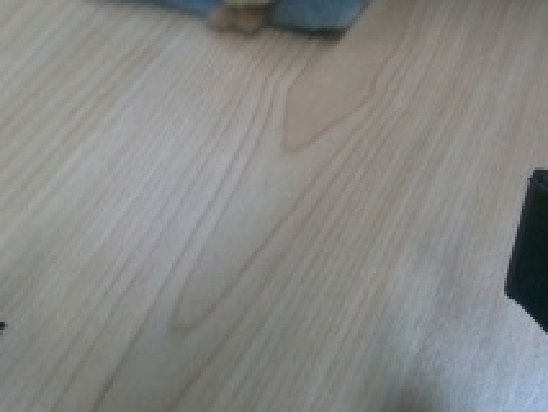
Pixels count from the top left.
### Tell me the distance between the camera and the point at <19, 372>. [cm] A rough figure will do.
11 cm

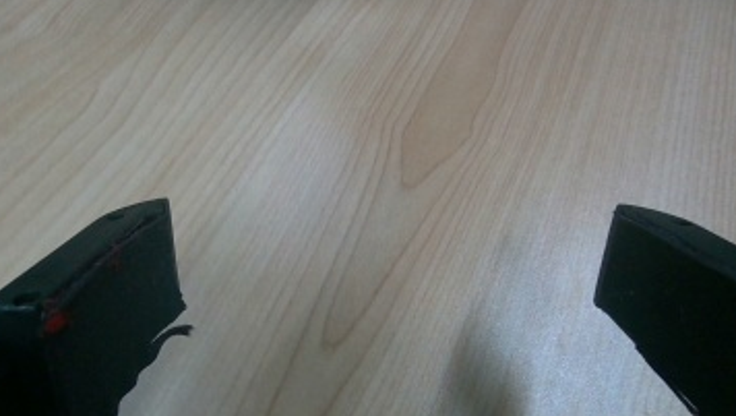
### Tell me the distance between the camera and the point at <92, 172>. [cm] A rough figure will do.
15 cm

